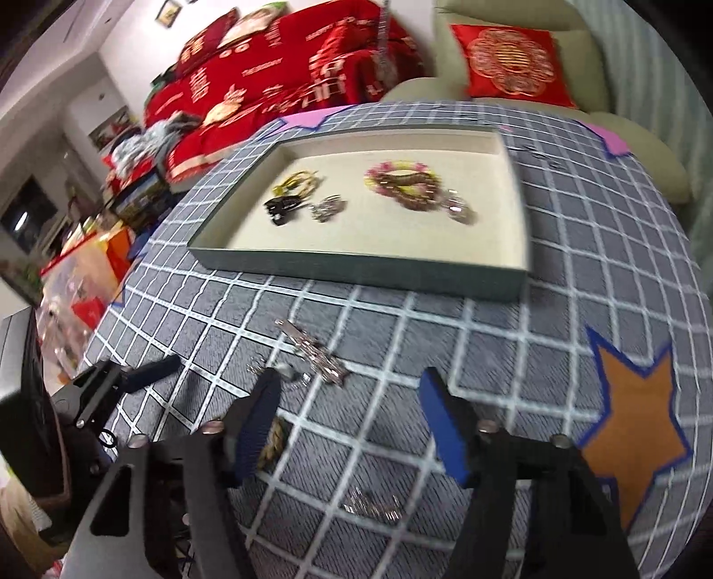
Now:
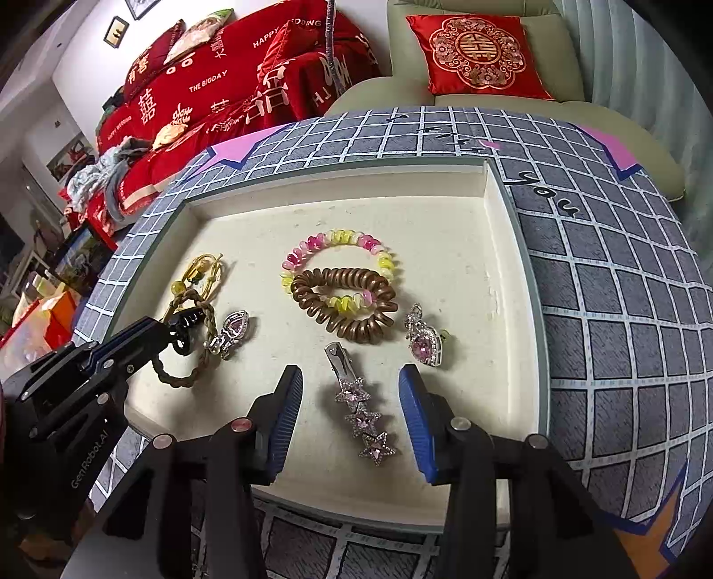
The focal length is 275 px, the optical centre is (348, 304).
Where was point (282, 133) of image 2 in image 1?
[348, 111]
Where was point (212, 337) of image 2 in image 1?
[313, 209]
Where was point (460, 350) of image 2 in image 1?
[476, 217]
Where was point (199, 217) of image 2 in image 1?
[287, 156]
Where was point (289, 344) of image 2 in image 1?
[371, 213]
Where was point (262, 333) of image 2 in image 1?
[350, 208]
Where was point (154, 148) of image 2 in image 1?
[205, 124]
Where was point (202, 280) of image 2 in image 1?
[299, 186]
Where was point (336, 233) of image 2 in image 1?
[398, 162]
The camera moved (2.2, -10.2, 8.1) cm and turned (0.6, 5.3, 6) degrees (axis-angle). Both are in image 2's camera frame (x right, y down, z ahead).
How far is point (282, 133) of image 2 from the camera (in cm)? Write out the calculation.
Match in image 1: (348, 111)
Lens distortion: too large to triangulate
Estimated depth ≈ 35.0 cm
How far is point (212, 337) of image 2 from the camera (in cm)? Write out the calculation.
Match in image 1: (313, 209)
Lens distortion: too large to triangulate
Estimated depth ≈ 16.0 cm
